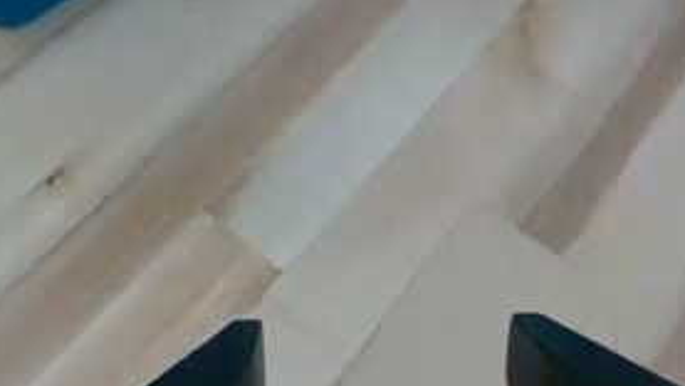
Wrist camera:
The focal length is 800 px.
(1) Please tell me the depth of the spot at 23,58 as seen from the camera. (in metres)
Solution: Roughly 0.364 m from the viewpoint.
(2) Need the closer of the spot at 384,43 and the spot at 456,263 to the camera.
Solution: Closer: the spot at 456,263
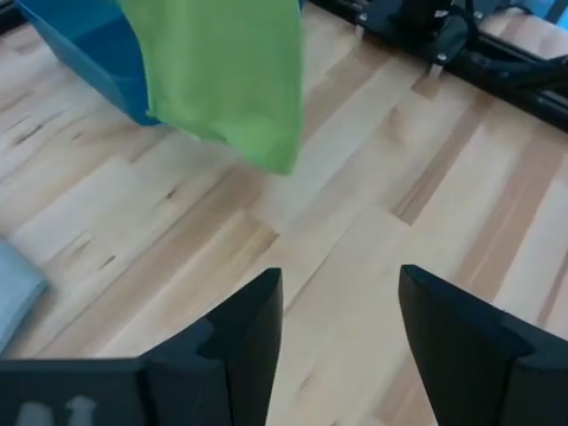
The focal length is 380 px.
(3) Please tell me the depth of the spot at 310,156 as seen from the camera. (in metres)
Solution: Roughly 0.377 m from the viewpoint.
(4) Need the closer of the spot at 388,25 and the spot at 393,266 to the camera.
Solution: Closer: the spot at 393,266
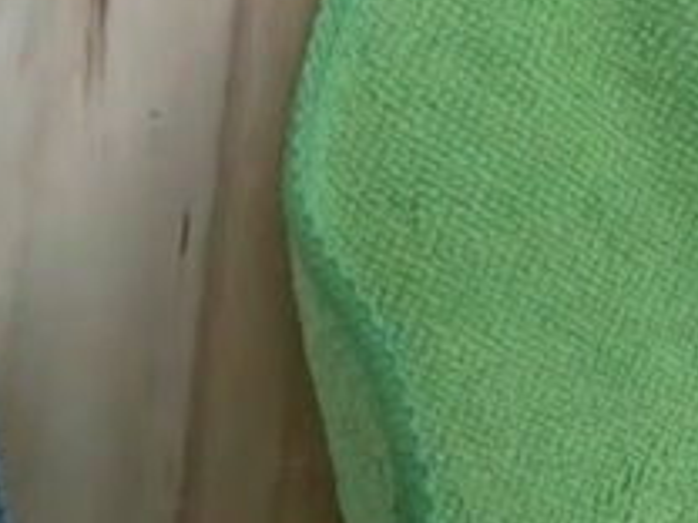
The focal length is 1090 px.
(5) Please tell me the depth of the spot at 209,343 as seen from the camera. (in metres)
Solution: Roughly 0.128 m from the viewpoint.
(6) Need the closer of the spot at 1,186 and the spot at 454,256 to the camera.
Solution: Closer: the spot at 1,186
